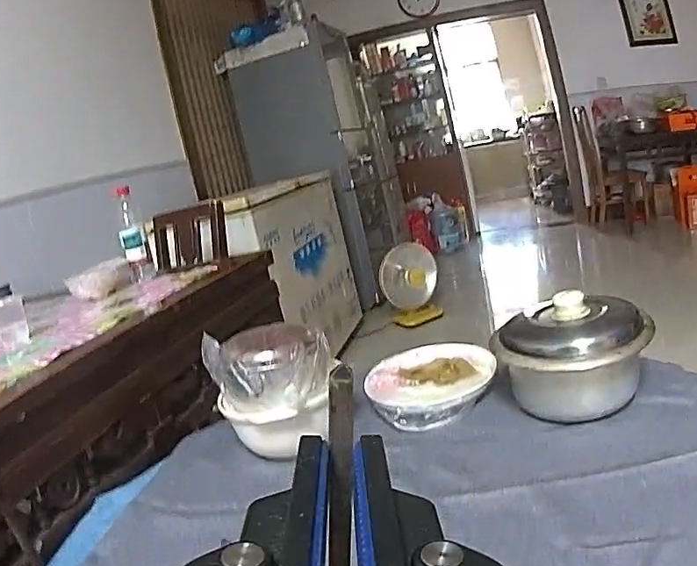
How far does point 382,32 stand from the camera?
176.49 inches

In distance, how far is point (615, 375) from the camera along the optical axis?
58.0 cm

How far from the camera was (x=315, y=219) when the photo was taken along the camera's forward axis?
2.59 meters

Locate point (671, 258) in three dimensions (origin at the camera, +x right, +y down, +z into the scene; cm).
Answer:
(202.9, -17.6, 296.2)

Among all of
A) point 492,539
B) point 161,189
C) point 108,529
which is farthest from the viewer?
point 161,189

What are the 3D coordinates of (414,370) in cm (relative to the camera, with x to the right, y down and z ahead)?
(10.4, 13.6, 82.9)

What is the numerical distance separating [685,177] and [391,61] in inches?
107.81

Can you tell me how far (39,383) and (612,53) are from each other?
4.82 meters

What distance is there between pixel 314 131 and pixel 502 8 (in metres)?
2.41

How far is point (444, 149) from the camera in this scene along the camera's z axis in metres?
4.76

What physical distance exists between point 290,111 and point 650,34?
3.28 meters

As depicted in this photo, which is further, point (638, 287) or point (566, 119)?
point (566, 119)

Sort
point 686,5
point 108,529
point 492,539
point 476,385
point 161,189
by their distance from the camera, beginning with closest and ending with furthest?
point 492,539 → point 108,529 → point 476,385 → point 161,189 → point 686,5

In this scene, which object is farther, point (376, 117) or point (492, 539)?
point (376, 117)

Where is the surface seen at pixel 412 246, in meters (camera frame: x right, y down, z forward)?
(0.338, -0.196, 2.850)

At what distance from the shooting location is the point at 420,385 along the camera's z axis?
77.6cm

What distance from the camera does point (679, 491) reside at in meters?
0.43

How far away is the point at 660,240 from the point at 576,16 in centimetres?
209.1

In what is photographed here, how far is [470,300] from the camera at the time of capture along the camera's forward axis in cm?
309.7

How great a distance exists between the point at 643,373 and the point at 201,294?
739mm

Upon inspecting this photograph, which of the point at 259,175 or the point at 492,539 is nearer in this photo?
the point at 492,539

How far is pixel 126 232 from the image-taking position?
3.775 ft

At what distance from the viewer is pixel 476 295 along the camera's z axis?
3.19m
